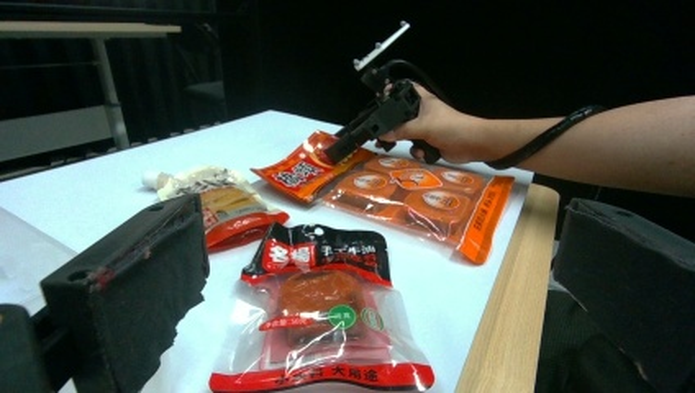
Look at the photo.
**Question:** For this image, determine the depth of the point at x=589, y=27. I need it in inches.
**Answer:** 34.0in

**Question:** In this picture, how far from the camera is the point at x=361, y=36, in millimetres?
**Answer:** 1242mm

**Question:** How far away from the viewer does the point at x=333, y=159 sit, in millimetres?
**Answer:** 454mm

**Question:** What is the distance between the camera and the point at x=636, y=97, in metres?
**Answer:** 0.866m

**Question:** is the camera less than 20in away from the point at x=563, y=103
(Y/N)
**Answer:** N

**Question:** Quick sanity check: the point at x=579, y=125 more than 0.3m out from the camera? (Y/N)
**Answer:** Y

